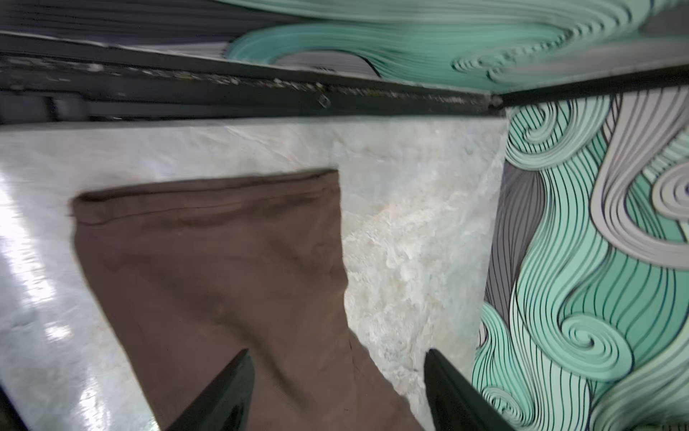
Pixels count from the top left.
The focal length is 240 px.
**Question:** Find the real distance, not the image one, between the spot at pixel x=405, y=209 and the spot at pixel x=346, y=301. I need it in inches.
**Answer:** 5.9

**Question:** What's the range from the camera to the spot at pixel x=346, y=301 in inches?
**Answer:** 13.0

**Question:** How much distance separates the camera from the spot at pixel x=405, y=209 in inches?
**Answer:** 14.2

